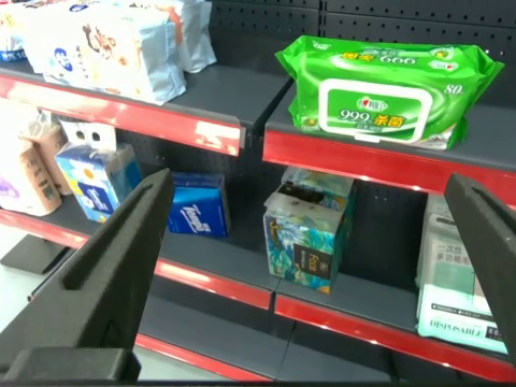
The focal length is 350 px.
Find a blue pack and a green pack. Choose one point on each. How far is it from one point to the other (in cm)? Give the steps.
Blue pack: at (198, 215), depth ~ 86.0 cm
Green pack: at (385, 91), depth ~ 37.5 cm
Gap in the image plane ~ 35.4 cm
Depth gap = 86.0 - 37.5 = 48.5 cm
Straight-line distance = sqrt(gap in the image plane**2 + depth gap**2) = sqrt(35.4**2 + 48.5**2) = 60.0 cm
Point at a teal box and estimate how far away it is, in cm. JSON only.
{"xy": [86, 161], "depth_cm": 76.8}
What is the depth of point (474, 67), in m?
0.349
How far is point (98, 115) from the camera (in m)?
0.564
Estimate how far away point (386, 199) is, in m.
0.877
